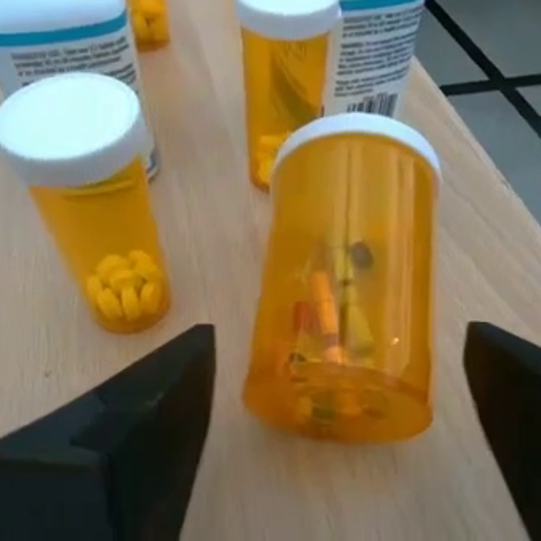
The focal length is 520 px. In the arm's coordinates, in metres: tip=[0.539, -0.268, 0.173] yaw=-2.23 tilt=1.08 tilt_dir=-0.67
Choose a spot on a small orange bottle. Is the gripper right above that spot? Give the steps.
Small orange bottle: pixel (342, 355)
Going straight down, the gripper lands at: (339, 341)
Error right in the image ≈ -0.002 m
Error up in the image ≈ -0.013 m
Image right, in the arm's axes = (cos(yaw), sin(yaw)) = (cos(-2.23), sin(-2.23)) = (-0.612, -0.790)
Image up, in the arm's axes = (-sin(yaw), cos(yaw)) = (0.790, -0.612)
Move = error right * image right + error up * image up = -0.002 * (-0.612, -0.790) + (-0.013) * (0.790, -0.612) = (-0.009, 0.010) m
Goal = tip + move = (0.539, -0.268) + (-0.009, 0.010) = (0.530, -0.258) m
Distance to move = sqrt((-0.009)^2 + 0.010^2) = 0.013 m
Lined up (within 0.02 m)? 0.013 < 0.02, so yes
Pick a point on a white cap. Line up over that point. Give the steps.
White cap: pixel (70, 131)
Going straight down, the gripper lands at: (339, 341)
Error right in the image ≈ -0.051 m
Error up in the image ≈ 0.019 m
Image right, in the arm's axes = (cos(yaw), sin(yaw)) = (cos(-2.23), sin(-2.23)) = (-0.612, -0.790)
Image up, in the arm's axes = (-sin(yaw), cos(yaw)) = (0.790, -0.612)
Move = error right * image right + error up * image up = -0.051 * (-0.612, -0.790) + 0.019 * (0.790, -0.612) = (0.046, 0.029) m
Goal = tip + move = (0.539, -0.268) + (0.046, 0.029) = (0.585, -0.239) m
Distance to move = sqrt(0.046^2 + 0.029^2) = 0.054 m
Lined up before moving (within 0.02 m)? 0.054 >= 0.02, so no
